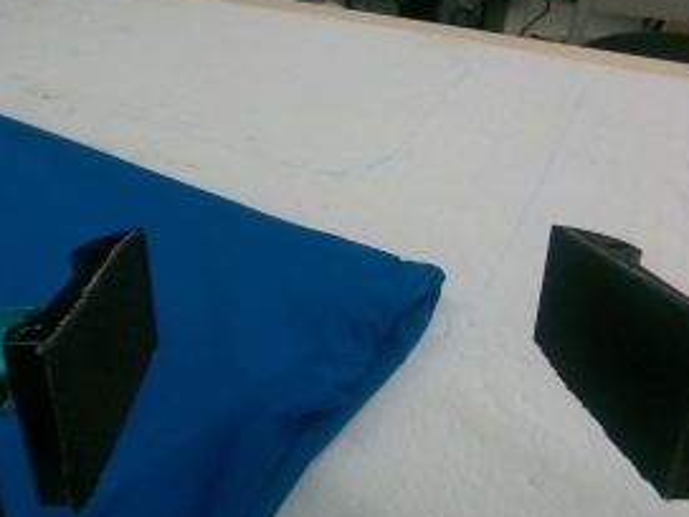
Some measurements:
[request] Pixel column 659, row 376 and pixel column 307, row 102: which is further from the camera?
[reply] pixel column 307, row 102
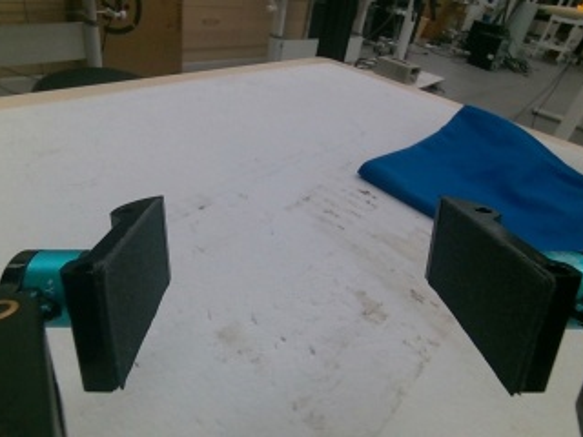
[request] Pixel column 425, row 223 and the cloth at column 534, row 172: which is further from the camera?
[reply] cloth at column 534, row 172
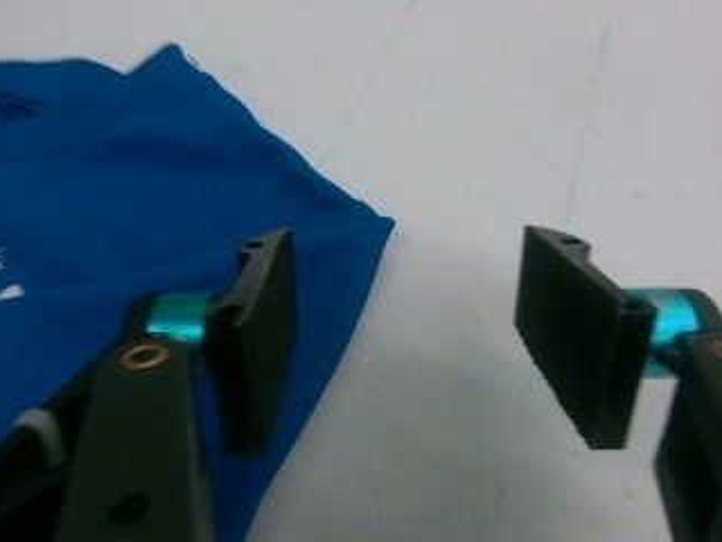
[request] The shirt at column 84, row 204 and the bare mat at column 558, row 114: which is further from the camera?
[reply] bare mat
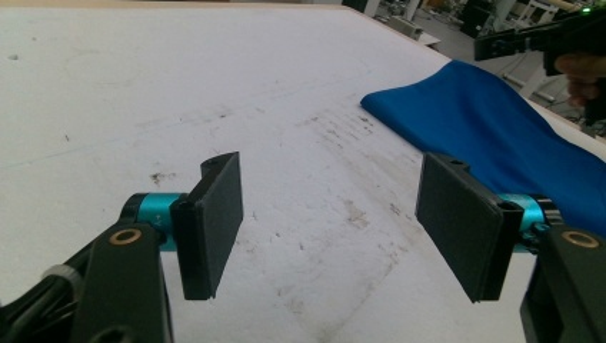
[request] The blue cloth at column 493, row 136 and pixel column 46, row 136: which is further from the camera?
[reply] blue cloth at column 493, row 136
